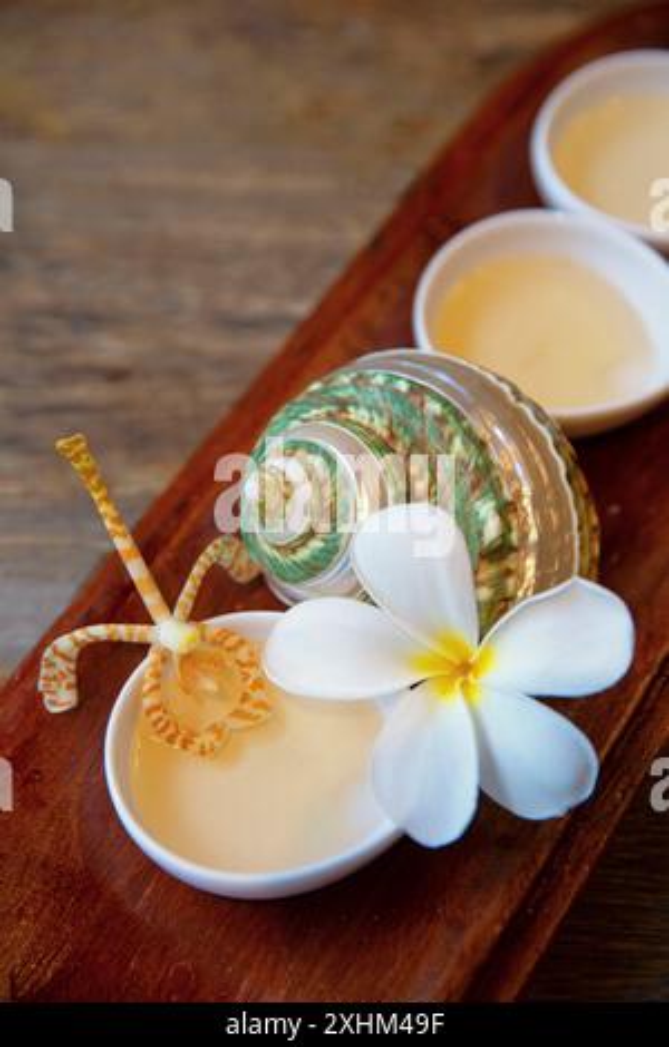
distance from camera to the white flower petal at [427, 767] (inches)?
16.0 in.
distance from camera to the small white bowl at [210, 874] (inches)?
16.3 in.
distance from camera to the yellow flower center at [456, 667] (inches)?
16.6 in.
